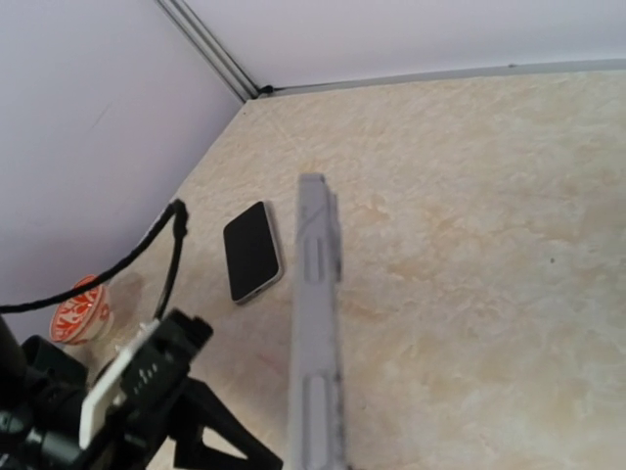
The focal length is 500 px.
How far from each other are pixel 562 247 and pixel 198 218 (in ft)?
1.744

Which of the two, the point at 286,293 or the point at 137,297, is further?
the point at 137,297

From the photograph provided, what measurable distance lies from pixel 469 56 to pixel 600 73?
17.9 cm

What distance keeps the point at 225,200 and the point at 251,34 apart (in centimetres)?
30.1

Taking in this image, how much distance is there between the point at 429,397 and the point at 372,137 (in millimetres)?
355

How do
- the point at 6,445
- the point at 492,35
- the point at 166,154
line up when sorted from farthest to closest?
1. the point at 166,154
2. the point at 492,35
3. the point at 6,445

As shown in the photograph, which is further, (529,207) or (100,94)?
(100,94)

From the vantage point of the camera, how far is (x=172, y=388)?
0.239 meters

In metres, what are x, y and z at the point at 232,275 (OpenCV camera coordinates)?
(-0.091, 0.048, 0.595)

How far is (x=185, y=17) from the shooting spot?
0.857m

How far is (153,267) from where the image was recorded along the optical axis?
740 mm

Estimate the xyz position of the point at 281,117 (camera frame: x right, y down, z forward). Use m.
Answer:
(-0.044, -0.191, 0.803)

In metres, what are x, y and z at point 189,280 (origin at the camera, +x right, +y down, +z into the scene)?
(-0.160, 0.061, 0.659)

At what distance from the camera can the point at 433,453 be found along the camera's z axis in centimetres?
33.7

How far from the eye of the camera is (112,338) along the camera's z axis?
2.243 ft

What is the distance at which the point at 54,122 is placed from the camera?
0.744 m

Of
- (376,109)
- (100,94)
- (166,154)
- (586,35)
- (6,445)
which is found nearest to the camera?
(6,445)

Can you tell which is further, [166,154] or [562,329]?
[166,154]

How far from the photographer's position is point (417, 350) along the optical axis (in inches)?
15.73

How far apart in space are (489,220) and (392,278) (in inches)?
4.08

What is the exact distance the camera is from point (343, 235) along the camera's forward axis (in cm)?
53.7

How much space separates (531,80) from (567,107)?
7.0 cm

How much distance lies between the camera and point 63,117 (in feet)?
2.472
